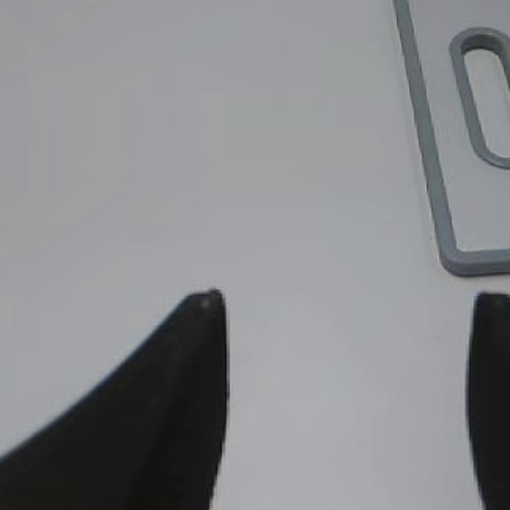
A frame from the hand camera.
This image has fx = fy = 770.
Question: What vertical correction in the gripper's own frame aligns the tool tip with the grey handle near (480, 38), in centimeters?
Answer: down 3.4 cm

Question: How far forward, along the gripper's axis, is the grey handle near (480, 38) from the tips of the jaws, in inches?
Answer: 14.7 in

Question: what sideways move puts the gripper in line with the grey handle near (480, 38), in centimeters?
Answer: right 8.8 cm

